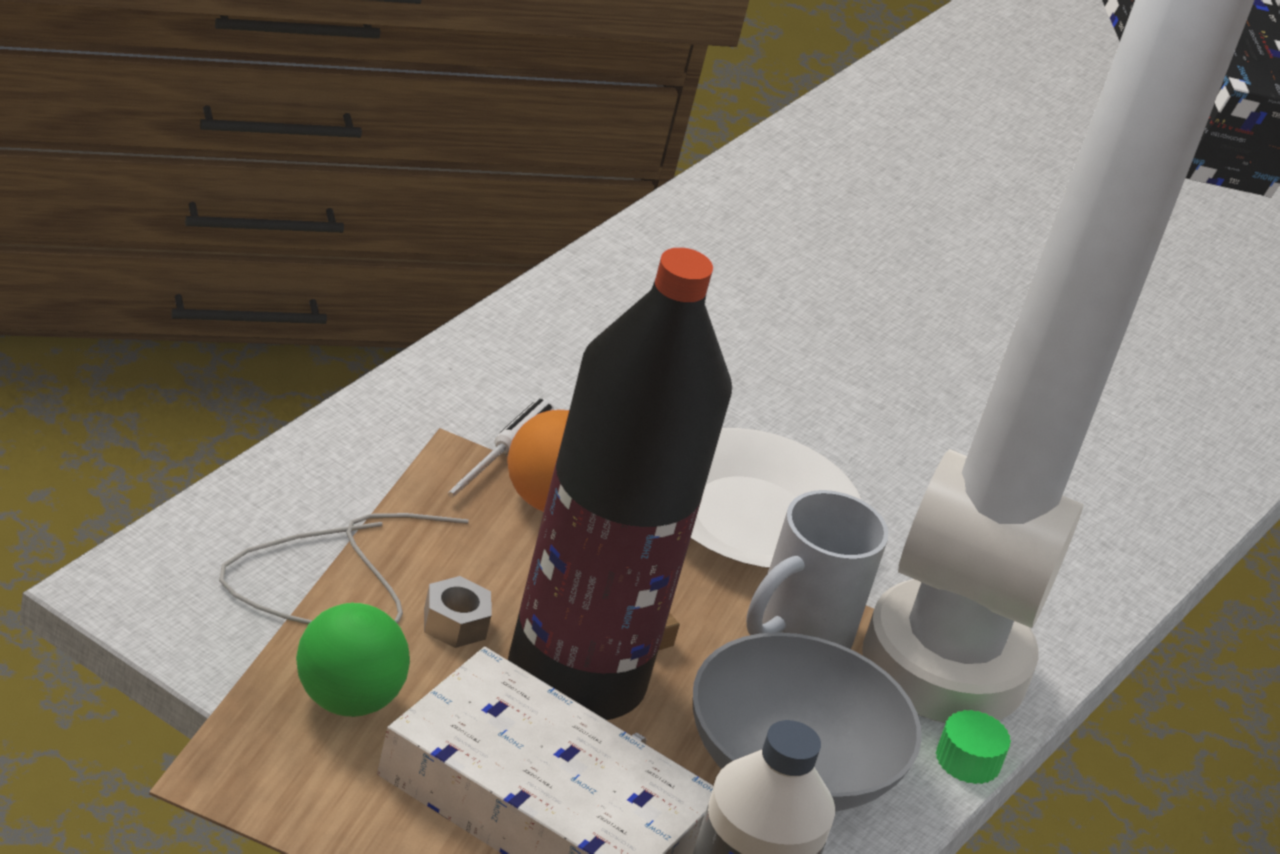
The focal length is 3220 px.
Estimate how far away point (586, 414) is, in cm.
182.5
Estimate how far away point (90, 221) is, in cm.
336.5
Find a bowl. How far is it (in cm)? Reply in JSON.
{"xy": [816, 696], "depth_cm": 198.3}
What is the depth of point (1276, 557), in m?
3.614
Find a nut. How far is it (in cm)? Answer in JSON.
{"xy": [456, 622], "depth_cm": 195.8}
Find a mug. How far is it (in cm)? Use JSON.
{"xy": [821, 569], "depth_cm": 198.0}
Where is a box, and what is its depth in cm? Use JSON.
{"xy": [538, 769], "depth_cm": 184.2}
